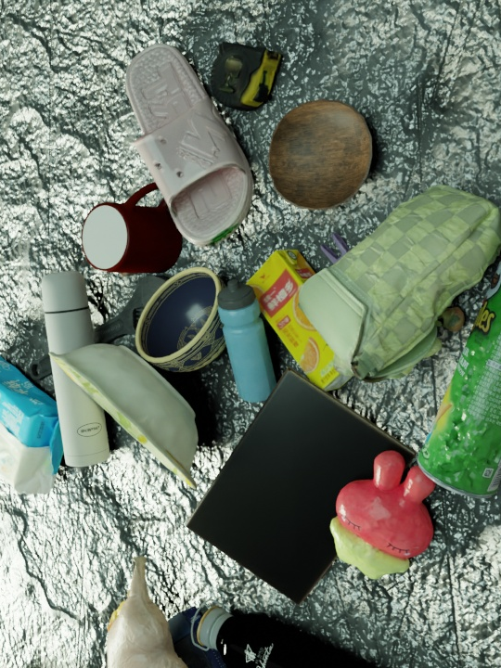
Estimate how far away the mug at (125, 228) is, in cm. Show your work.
Edge pixels: (81, 235), (182, 236)
Physical size across the line of sight ≈ 10.8 cm
Size in the image = √((182 − 81)² + (236 − 235)²) = 101 px
Focal length ≈ 850 px
Depth = focal length × physical size / size in the image = 850 × 10.8 / 101 = 90.9 cm
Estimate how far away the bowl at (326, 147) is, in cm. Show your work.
Edge pixels: (322, 99), (321, 209)
Physical size across the line of sight ≈ 10.4 cm
Size in the image = √((322 − 321)² + (209 − 99)²) = 110 px
Depth = focal length × physical size / size in the image = 850 × 10.4 / 110 = 80.4 cm
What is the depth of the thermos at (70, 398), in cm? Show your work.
Edge pixels: (63, 272), (87, 466)
Physical size across the line of sight ≈ 22.7 cm
Size in the image = √((87 − 63)² + (466 − 272)²) = 195 px
Depth = focal length × physical size / size in the image = 850 × 22.7 / 195 = 98.9 cm
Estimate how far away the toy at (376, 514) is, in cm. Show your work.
Edge pixels: (382, 451), (382, 576)
Physical size across the line of sight ≈ 11.3 cm
Size in the image = 576 − 451 = 125 px
Depth = focal length × physical size / size in the image = 850 × 11.3 / 125 = 76.8 cm
